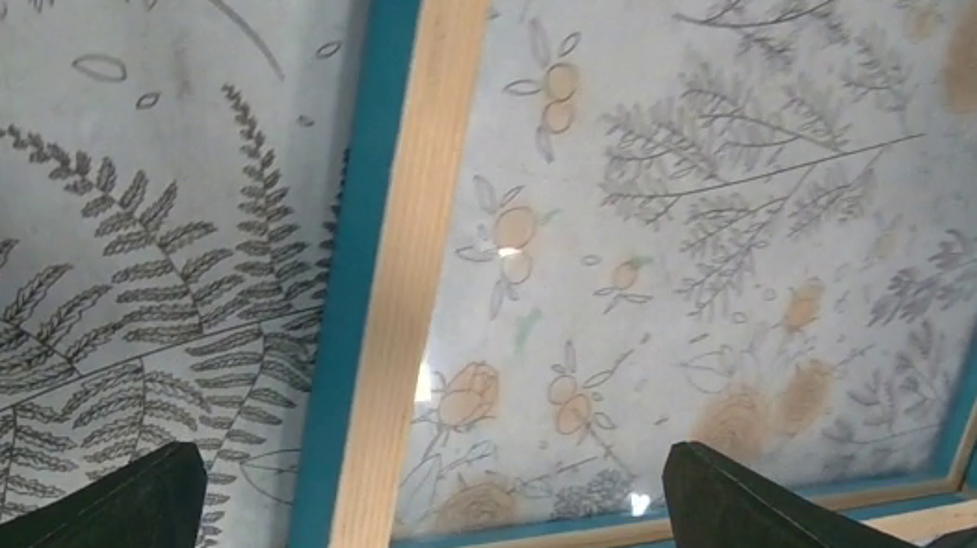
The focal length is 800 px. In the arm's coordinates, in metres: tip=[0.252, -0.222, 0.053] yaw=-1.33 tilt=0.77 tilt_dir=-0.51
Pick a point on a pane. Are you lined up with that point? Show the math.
Pane: pixel (771, 82)
Going straight down, the gripper lands at: (360, 397)
Error right in the picture ≈ 0.143 m
Error up in the picture ≈ 0.065 m
Picture right, in the arm's axes = (cos(yaw), sin(yaw)) = (cos(-1.33), sin(-1.33)) = (0.238, -0.971)
Picture up, in the arm's axes = (-sin(yaw), cos(yaw)) = (0.971, 0.238)
Move = error right * picture right + error up * picture up = 0.143 * (0.238, -0.971) + 0.065 * (0.971, 0.238) = (0.097, -0.123) m
Goal = tip + move = (0.252, -0.222) + (0.097, -0.123) = (0.349, -0.345) m
Length of the move = sqrt(0.097^2 + (-0.123)^2) = 0.157 m
Lined up (within 0.02 m)? 0.157 >= 0.02, so no
